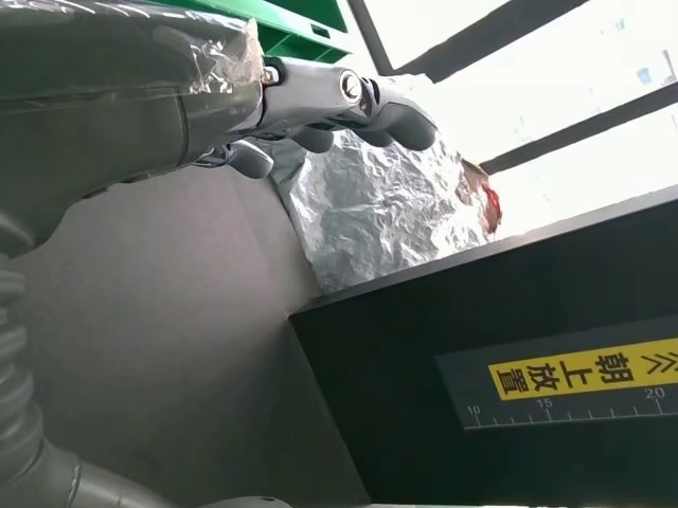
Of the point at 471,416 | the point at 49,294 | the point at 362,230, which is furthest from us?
the point at 362,230

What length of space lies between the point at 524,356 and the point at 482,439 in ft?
0.201

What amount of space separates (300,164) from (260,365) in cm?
16.8

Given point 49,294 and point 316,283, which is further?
point 316,283

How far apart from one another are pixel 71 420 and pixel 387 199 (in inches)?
11.47

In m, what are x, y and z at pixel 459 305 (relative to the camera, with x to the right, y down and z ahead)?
(0.066, 0.028, 0.254)

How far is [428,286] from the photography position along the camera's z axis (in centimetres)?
26.1

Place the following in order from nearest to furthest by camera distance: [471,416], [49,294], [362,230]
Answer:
[49,294] → [471,416] → [362,230]

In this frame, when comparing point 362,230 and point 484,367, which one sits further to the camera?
point 362,230

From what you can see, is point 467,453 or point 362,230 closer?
point 467,453

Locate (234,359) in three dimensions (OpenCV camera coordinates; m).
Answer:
(-0.062, 0.062, 0.266)

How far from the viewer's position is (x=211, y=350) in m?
0.254

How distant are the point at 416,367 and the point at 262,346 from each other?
97mm

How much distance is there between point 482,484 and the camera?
10.78 inches

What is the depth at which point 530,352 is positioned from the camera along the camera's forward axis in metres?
0.240

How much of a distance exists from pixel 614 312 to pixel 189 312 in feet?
0.706

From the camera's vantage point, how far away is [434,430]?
0.280 metres

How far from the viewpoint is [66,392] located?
0.186m

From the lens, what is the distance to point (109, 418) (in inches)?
7.75

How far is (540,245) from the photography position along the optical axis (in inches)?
8.91

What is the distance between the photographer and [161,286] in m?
0.241

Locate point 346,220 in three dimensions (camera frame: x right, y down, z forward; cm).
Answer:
(0.6, -2.8, 38.0)

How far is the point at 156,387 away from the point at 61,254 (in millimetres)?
77
